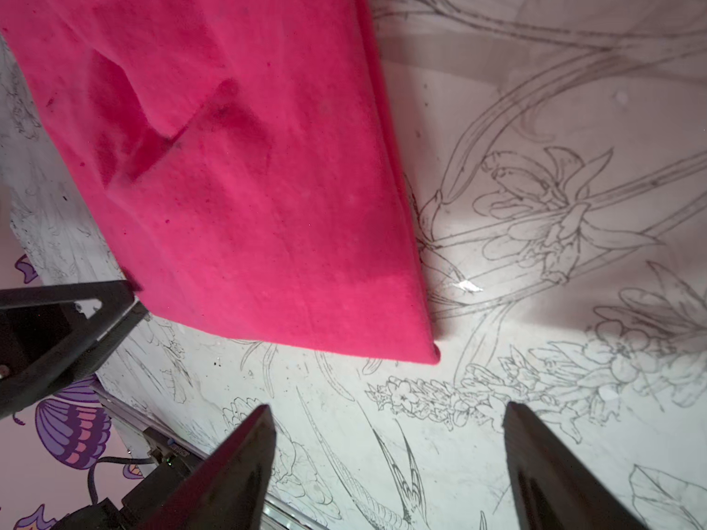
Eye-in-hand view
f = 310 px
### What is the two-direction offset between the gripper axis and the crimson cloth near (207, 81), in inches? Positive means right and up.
-2.8, 3.4

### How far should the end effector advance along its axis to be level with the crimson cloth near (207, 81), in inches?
2.7

